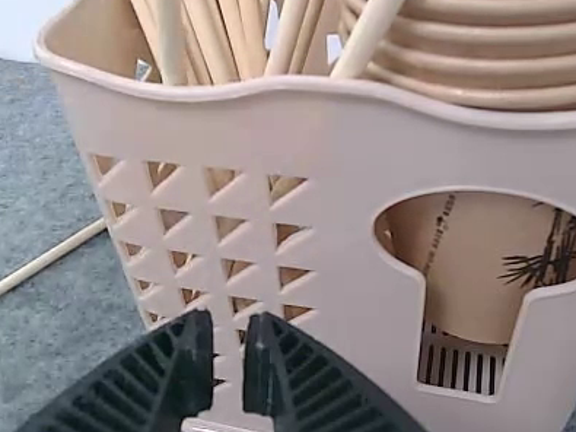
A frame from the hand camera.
depth of pixel <492, 374>
A. 4.7 inches
B. 7.8 inches
C. 2.8 inches
D. 1.7 inches
B. 7.8 inches
From the camera's point of view, is pixel <311, 168> or pixel <21, 371> farther away?
A. pixel <21, 371>
B. pixel <311, 168>
A. pixel <21, 371>
what is the distance from camera to pixel <143, 294> minus the distance to the basket near <368, 186>
A. 4.3 inches
B. 0.7 inches
C. 2.3 inches
D. 1.2 inches
C. 2.3 inches
